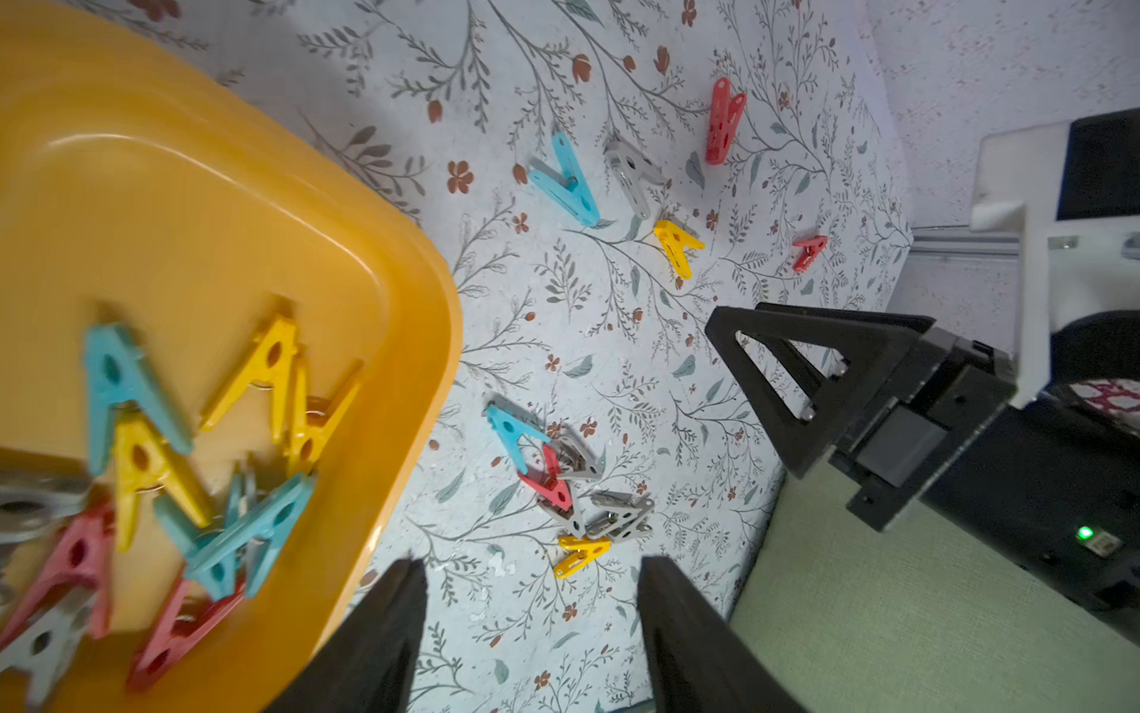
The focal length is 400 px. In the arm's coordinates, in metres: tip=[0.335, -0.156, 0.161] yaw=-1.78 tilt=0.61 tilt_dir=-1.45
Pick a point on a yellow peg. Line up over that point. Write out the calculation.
Yellow peg: pixel (267, 367)
Spot straight below the gripper: (417, 423)
Error right in the picture ~ -0.051 m
Error up in the picture ~ 0.020 m
Picture right, in the arm's axes = (cos(yaw), sin(yaw)) = (cos(-1.78), sin(-1.78)) = (-0.208, -0.978)
Picture up, in the arm's axes = (-sin(yaw), cos(yaw)) = (0.978, -0.208)
Move = error right * picture right + error up * picture up = -0.051 * (-0.208, -0.978) + 0.020 * (0.978, -0.208) = (0.030, 0.046) m
Goal = tip + move = (0.335, -0.156) + (0.030, 0.046) = (0.365, -0.110) m
Distance to move = sqrt(0.030**2 + 0.046**2) = 0.055 m
Lined up to begin with (within 0.02 m)? 0.055 >= 0.02, so no
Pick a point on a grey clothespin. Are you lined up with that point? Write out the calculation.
Grey clothespin: pixel (635, 169)
Spot straight below the gripper: (417, 423)
Error right in the picture ~ 0.174 m
Error up in the picture ~ 0.113 m
Picture right, in the arm's axes = (cos(yaw), sin(yaw)) = (cos(-1.78), sin(-1.78)) = (-0.208, -0.978)
Picture up, in the arm's axes = (-sin(yaw), cos(yaw)) = (0.978, -0.208)
Move = error right * picture right + error up * picture up = 0.174 * (-0.208, -0.978) + 0.113 * (0.978, -0.208) = (0.074, -0.194) m
Goal = tip + move = (0.335, -0.156) + (0.074, -0.194) = (0.409, -0.350) m
Distance to move = sqrt(0.074**2 + (-0.194)**2) = 0.208 m
Lined up (within 0.02 m)? 0.208 >= 0.02, so no
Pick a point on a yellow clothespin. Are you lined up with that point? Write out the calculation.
Yellow clothespin: pixel (148, 466)
Spot straight below the gripper: (417, 423)
Error right in the picture ~ -0.098 m
Error up in the picture ~ -0.013 m
Picture right, in the arm's axes = (cos(yaw), sin(yaw)) = (cos(-1.78), sin(-1.78)) = (-0.208, -0.978)
Picture up, in the arm's axes = (-sin(yaw), cos(yaw)) = (0.978, -0.208)
Move = error right * picture right + error up * picture up = -0.098 * (-0.208, -0.978) + (-0.013) * (0.978, -0.208) = (0.008, 0.099) m
Goal = tip + move = (0.335, -0.156) + (0.008, 0.099) = (0.343, -0.057) m
Distance to move = sqrt(0.008**2 + 0.099**2) = 0.099 m
Lined up (within 0.02 m)? 0.099 >= 0.02, so no
